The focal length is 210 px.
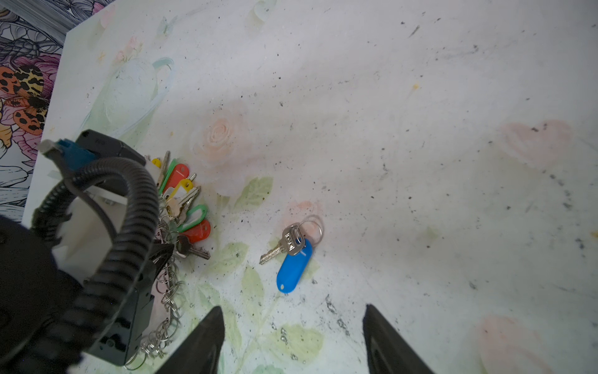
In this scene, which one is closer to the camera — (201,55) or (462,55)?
(462,55)

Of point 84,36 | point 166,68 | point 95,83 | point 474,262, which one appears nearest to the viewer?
point 474,262

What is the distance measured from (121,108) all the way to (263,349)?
419 mm

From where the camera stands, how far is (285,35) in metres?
0.242

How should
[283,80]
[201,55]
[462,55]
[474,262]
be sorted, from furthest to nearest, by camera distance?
1. [201,55]
2. [283,80]
3. [462,55]
4. [474,262]

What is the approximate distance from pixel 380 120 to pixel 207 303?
0.243 m

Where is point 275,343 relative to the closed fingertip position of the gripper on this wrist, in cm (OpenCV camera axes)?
(-1.5, 7.3, 9.6)

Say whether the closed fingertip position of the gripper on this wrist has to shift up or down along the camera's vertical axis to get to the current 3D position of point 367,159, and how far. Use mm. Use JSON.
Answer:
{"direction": "up", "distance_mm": 81}

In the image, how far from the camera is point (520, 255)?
0.135 meters

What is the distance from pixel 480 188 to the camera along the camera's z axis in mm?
149

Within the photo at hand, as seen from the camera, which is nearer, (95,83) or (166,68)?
(166,68)

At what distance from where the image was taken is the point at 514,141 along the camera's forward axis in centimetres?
14.6

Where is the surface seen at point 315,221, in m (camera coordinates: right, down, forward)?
(0.020, 0.020, 0.193)

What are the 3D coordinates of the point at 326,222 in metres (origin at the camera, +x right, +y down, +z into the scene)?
(0.030, 0.021, 0.189)

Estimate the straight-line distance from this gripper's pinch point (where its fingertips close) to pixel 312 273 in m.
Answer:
0.095

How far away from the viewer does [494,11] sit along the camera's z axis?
0.163 meters

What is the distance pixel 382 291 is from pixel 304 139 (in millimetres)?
144

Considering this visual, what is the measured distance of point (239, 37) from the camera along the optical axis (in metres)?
0.272

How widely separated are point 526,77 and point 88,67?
2.243ft

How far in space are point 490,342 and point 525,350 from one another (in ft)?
0.054

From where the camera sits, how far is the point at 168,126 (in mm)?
301

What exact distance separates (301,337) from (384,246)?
0.102m

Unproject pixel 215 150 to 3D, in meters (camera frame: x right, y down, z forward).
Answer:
(-0.095, -0.054, 0.257)

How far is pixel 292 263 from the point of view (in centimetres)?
18.8

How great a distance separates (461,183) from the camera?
0.154m

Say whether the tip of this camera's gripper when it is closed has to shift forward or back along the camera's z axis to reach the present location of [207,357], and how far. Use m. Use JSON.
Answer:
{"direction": "back", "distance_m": 0.021}
